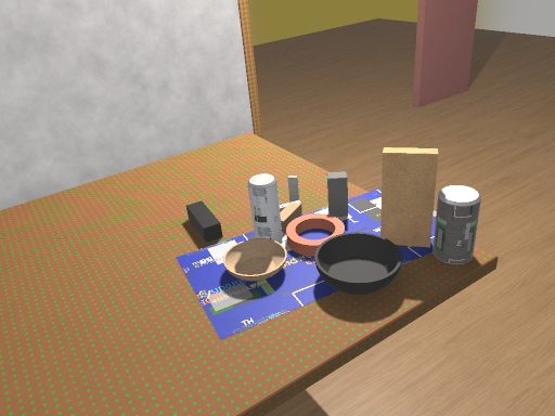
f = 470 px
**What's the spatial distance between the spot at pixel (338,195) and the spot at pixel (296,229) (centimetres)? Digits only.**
11.3

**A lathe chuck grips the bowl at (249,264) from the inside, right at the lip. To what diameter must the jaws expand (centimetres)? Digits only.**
10.5

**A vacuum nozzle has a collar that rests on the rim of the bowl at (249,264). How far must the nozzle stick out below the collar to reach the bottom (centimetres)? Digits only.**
2.5

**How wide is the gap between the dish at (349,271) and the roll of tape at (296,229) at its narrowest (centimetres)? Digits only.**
1.5

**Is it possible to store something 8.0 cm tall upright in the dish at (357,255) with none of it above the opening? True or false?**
False.

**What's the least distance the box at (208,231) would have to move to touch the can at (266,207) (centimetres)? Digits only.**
7.0

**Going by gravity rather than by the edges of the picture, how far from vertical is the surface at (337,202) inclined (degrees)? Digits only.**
0

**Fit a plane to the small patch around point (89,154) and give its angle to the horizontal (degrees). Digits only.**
90

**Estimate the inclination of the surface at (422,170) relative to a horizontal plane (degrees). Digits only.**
90

